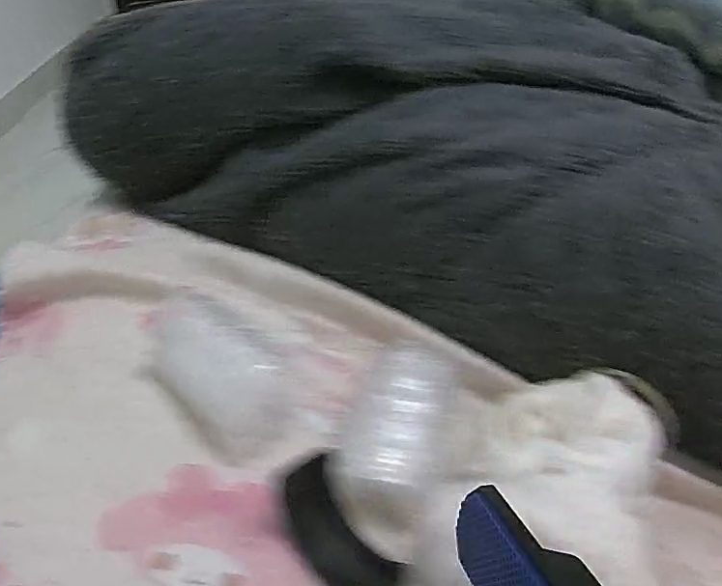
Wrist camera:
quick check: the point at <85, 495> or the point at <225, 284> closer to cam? the point at <85, 495>
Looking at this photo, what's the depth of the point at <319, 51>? 26.5 cm
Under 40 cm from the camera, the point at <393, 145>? yes
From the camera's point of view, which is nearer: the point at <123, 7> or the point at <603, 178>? the point at <603, 178>
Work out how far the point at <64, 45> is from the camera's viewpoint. 175.1 cm
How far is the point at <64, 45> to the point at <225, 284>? 195.1 cm
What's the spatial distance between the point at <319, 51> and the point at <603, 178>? 14.0 cm
